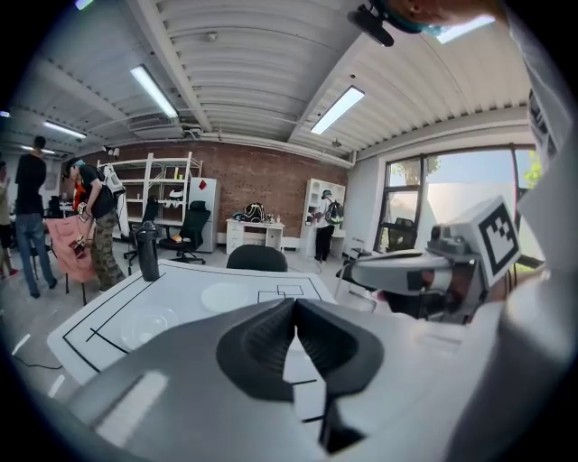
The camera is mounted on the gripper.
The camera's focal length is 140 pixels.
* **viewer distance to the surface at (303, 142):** 3.10 m.
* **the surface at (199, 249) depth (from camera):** 2.43 m.
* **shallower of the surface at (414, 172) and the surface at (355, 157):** The surface at (414, 172).
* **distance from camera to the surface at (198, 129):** 2.08 m.
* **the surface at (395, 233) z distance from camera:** 1.90 m.
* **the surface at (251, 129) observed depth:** 2.65 m.
